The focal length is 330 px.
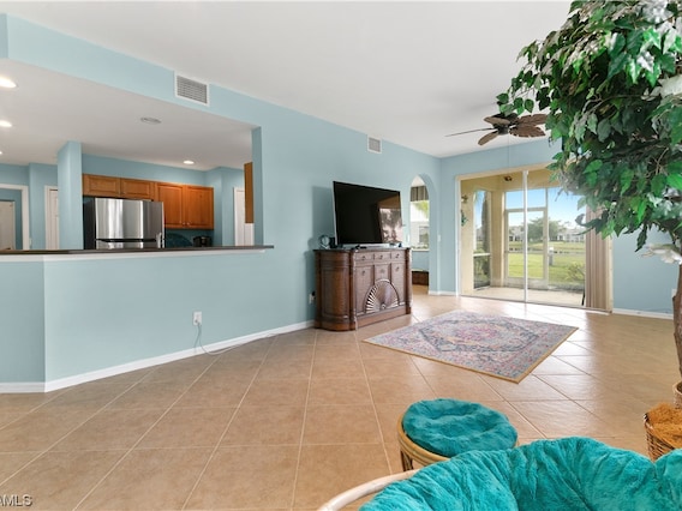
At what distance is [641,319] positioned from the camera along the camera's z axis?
4.43m

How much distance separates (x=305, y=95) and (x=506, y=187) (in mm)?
4634

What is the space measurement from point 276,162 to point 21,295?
256 cm

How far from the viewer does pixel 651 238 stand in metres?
4.45

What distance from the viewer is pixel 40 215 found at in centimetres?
526

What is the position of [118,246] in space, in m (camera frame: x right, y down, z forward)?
(-3.33, -0.13, 4.93)

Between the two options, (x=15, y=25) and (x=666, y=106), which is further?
(x=15, y=25)

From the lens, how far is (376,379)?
2.63 metres

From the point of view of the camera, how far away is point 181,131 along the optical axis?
3.92 meters

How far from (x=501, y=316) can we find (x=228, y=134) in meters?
4.34

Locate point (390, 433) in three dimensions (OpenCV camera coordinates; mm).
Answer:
(281, 1012, 1894)

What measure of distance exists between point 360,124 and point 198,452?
13.5 feet

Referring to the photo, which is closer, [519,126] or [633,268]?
[519,126]

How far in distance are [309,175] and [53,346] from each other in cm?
299

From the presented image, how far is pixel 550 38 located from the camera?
3.40ft

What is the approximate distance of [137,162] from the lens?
5555 mm

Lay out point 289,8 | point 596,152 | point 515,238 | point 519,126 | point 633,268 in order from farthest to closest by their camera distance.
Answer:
point 515,238 → point 633,268 → point 519,126 → point 289,8 → point 596,152

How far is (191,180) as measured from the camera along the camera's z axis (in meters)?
6.26

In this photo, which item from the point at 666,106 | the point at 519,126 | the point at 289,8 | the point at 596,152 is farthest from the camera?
the point at 519,126

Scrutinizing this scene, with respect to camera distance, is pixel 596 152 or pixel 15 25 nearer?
pixel 596 152

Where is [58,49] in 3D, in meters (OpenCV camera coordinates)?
(-2.10, -1.53, 2.44)

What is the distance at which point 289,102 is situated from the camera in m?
3.77

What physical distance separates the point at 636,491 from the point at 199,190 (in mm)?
6789
